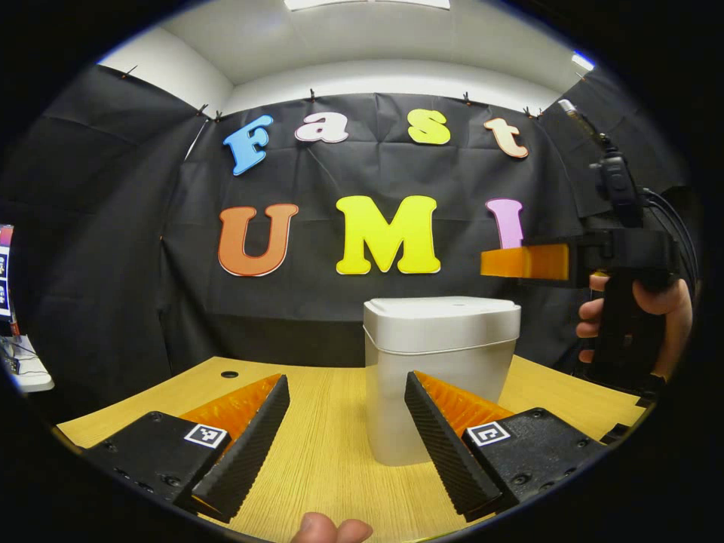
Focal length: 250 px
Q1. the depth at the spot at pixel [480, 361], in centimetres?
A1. 22.6 centimetres or so.

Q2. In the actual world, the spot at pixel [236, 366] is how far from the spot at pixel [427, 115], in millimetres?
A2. Just about 1269 millimetres.

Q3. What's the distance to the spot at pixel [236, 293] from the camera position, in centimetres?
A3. I'd say 71.2 centimetres.

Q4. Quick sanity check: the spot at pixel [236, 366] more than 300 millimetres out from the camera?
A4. Yes.

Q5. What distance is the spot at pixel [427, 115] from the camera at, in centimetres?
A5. Roughly 79.3 centimetres from the viewpoint.

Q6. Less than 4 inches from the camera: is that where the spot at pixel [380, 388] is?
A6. No.

